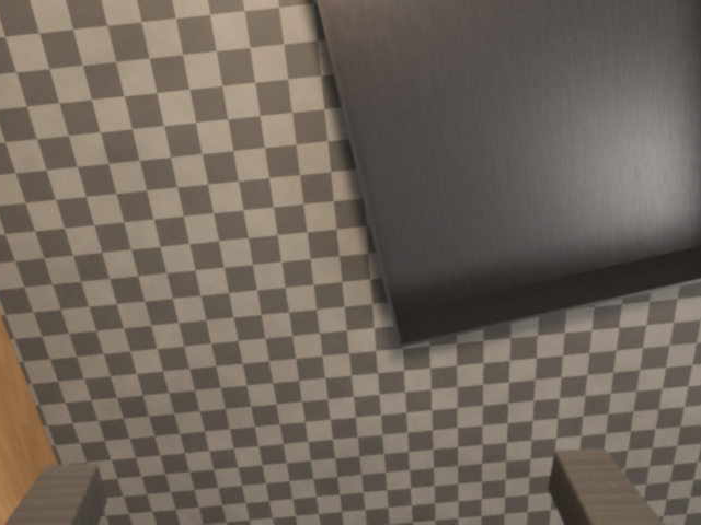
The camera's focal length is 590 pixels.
side offset from the gripper to the tray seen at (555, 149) = 171 mm right
point (317, 140) lateral displacement from the jaws = 2 mm left
fingertip distance (point (330, 207)) = 342 mm
